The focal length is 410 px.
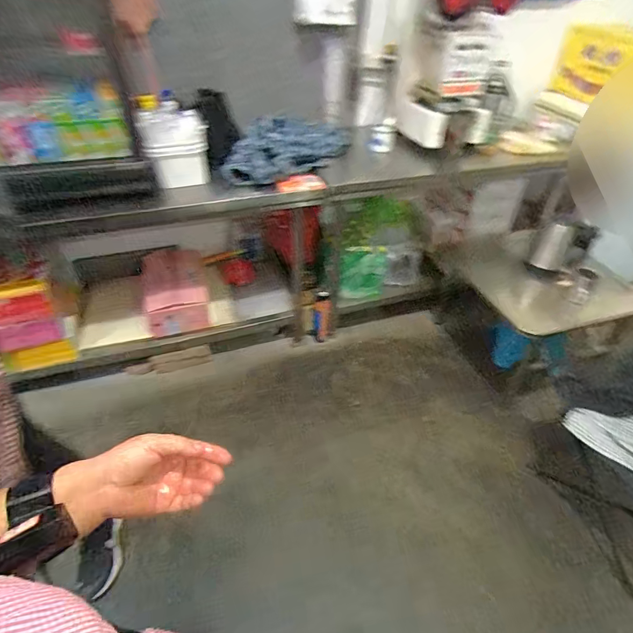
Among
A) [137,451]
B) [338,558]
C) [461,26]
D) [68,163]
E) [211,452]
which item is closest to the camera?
[137,451]

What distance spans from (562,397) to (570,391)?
1.43 inches

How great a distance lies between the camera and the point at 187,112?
1312 millimetres

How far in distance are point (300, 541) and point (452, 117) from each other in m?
1.687

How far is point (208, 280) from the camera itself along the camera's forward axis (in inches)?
81.60

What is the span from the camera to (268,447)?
64.86 inches

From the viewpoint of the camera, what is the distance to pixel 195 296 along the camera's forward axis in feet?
5.559

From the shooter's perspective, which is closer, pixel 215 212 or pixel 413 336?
pixel 215 212

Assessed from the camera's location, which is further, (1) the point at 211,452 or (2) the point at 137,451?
(1) the point at 211,452

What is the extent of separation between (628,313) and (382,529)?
3.862 feet

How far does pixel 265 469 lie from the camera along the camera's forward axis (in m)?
1.566

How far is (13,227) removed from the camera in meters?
1.272

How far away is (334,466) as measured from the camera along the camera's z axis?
1.560m

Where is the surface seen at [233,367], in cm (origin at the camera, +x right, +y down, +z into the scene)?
(-37.8, 23.1, 188.3)

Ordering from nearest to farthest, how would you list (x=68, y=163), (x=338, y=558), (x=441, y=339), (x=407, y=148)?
(x=68, y=163)
(x=338, y=558)
(x=407, y=148)
(x=441, y=339)

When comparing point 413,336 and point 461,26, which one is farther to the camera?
point 413,336

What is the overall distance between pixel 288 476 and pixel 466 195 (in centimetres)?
149.8

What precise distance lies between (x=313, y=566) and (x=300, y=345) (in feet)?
2.985

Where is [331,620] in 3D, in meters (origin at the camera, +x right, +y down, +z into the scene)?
(0.043, 0.879, 1.194)

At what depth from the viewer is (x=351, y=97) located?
1.951m

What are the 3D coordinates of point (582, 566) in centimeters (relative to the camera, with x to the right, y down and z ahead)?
(83.7, 78.7, 128.8)

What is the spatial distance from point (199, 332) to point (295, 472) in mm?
691

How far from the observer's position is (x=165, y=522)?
1344mm
